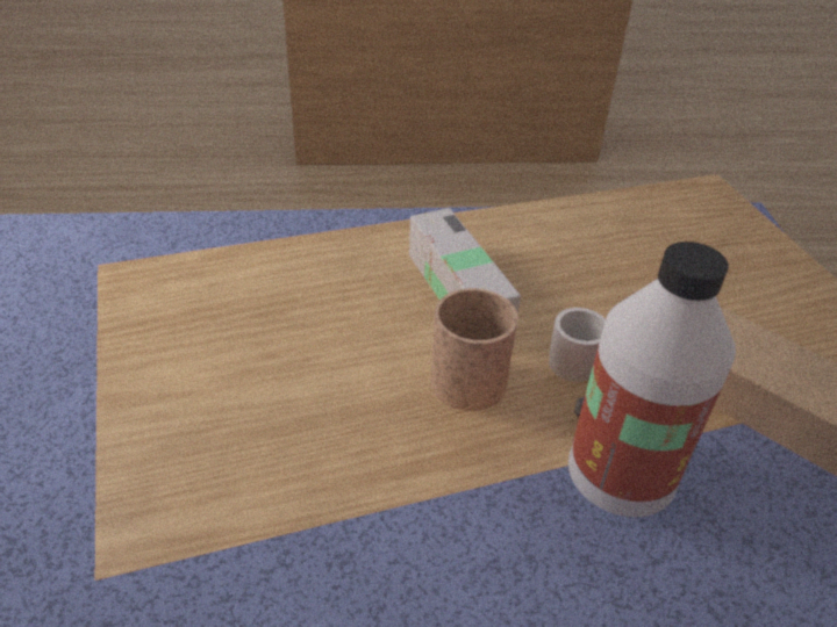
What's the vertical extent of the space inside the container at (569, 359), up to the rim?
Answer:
0.032 m
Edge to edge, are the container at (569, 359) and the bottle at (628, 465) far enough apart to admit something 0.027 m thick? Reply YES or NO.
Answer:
YES
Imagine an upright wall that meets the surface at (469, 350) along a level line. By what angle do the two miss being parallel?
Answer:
0°
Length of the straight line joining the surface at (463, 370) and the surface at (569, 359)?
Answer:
0.081 m
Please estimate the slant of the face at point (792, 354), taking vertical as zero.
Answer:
90°
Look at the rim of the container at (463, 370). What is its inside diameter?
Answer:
0.048 m
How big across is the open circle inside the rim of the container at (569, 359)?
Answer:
0.031 m
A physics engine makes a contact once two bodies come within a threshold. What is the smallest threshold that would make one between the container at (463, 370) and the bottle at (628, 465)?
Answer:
0.057 m
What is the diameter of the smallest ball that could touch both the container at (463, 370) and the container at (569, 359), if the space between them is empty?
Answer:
0.033 m
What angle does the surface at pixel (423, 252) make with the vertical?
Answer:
0°
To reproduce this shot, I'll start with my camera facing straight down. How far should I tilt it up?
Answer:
49°
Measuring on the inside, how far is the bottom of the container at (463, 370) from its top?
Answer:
0.055 m
